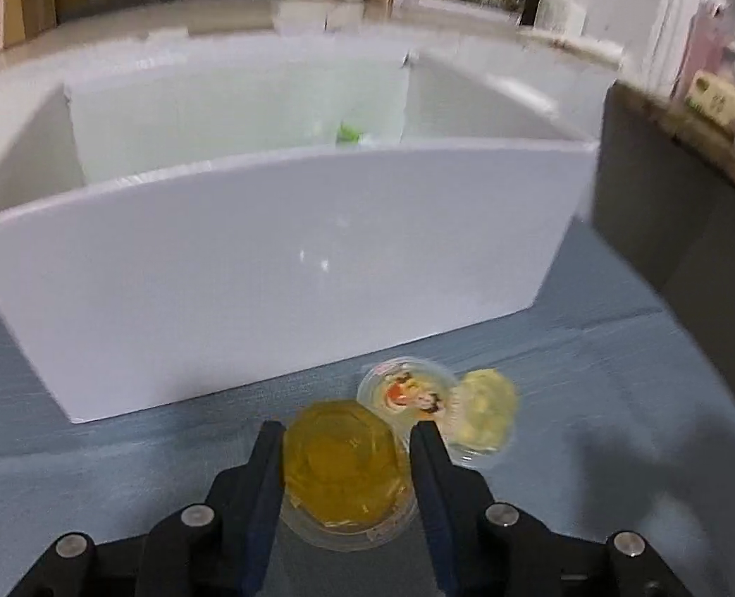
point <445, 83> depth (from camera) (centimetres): 31.5
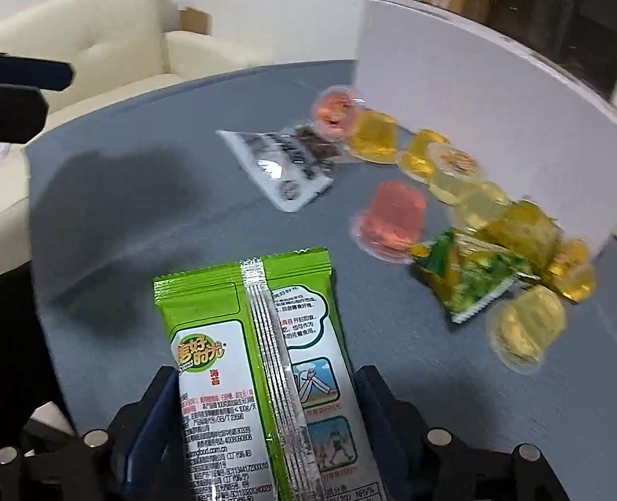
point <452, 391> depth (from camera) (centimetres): 13.1
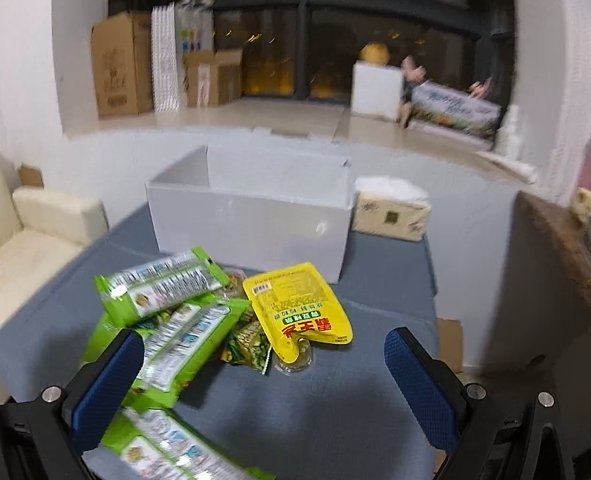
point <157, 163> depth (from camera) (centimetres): 71.0
